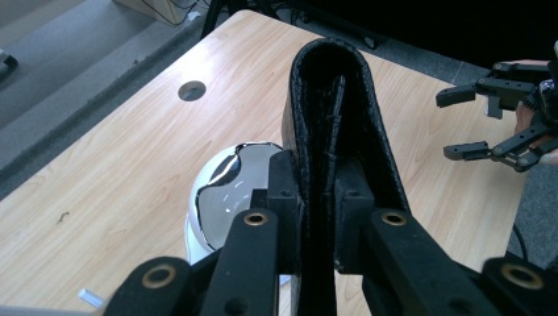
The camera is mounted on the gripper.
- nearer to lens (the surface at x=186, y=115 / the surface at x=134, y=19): surface at x=186, y=115
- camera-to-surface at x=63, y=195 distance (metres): 0.404
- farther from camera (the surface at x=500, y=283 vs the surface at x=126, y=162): surface at x=126, y=162
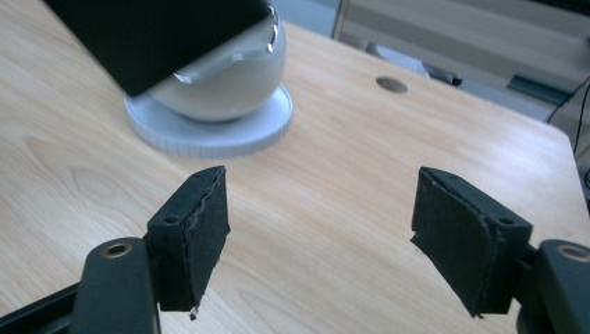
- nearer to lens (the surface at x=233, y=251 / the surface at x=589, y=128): surface at x=233, y=251
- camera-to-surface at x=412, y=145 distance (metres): 0.339
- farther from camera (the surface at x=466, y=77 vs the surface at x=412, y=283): surface at x=466, y=77
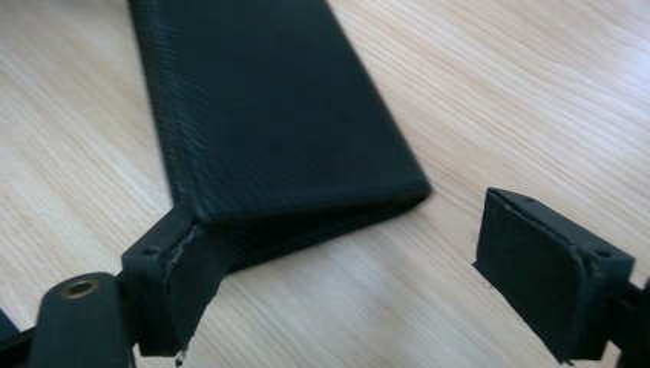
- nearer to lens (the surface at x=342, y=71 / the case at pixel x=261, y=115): case at pixel x=261, y=115
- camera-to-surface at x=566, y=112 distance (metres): 0.176
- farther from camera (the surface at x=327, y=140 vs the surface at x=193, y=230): surface at x=327, y=140
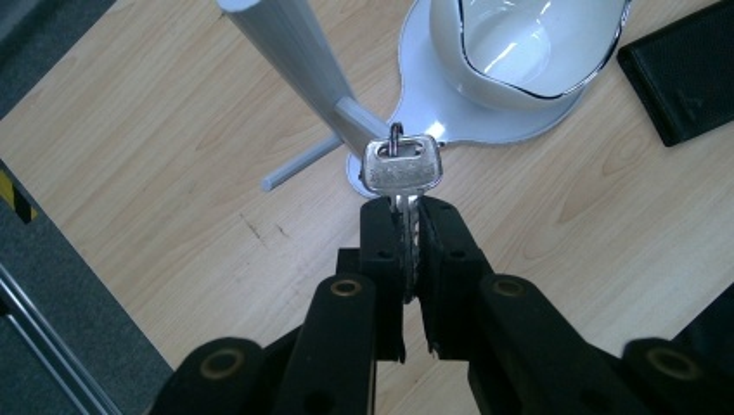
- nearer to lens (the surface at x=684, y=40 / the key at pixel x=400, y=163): key at pixel x=400, y=163
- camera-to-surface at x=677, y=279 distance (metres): 0.307
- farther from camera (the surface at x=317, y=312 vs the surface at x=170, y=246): surface at x=170, y=246
